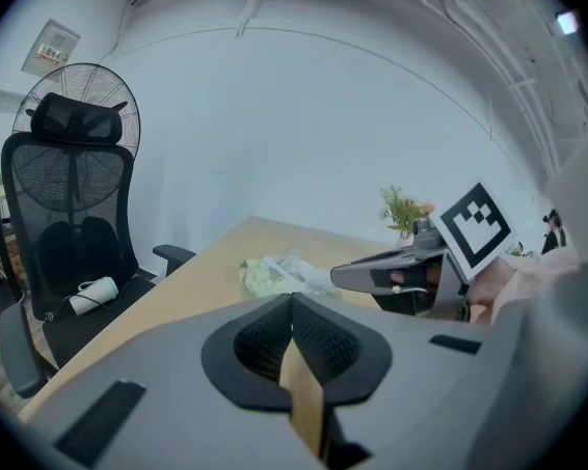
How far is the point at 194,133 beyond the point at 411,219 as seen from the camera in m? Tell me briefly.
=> I'd say 0.271 metres.
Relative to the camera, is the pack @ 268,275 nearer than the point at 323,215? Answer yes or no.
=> yes
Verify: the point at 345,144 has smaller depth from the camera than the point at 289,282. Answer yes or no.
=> no
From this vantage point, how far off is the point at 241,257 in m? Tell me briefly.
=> 0.385 metres from the camera.
